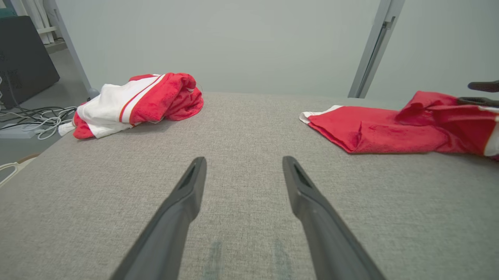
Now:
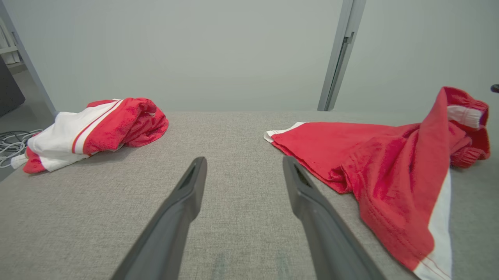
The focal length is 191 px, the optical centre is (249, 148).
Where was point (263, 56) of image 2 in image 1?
[295, 39]
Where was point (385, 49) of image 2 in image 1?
[427, 37]
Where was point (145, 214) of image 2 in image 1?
hidden
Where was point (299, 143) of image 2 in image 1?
[336, 125]
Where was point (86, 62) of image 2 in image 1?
[121, 41]
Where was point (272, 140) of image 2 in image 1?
[308, 121]
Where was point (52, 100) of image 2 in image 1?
[88, 77]
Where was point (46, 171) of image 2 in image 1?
[93, 137]
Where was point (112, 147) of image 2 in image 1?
[157, 118]
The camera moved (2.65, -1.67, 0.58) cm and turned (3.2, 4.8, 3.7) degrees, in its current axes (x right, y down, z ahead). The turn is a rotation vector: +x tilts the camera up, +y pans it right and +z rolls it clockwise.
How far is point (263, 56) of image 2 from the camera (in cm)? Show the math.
Match in image 1: (295, 39)
Lens distortion: small
With the camera's turn undone = (295, 39) rotated by (-3.2, -4.8, -3.7) degrees = (271, 52)
Parallax in x = 271 - 263 = 8 px, too small to triangulate
Depth ≈ 60.0 cm
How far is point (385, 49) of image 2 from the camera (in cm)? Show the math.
Match in image 1: (427, 37)
Lens distortion: too large to triangulate
Depth ≈ 60.0 cm
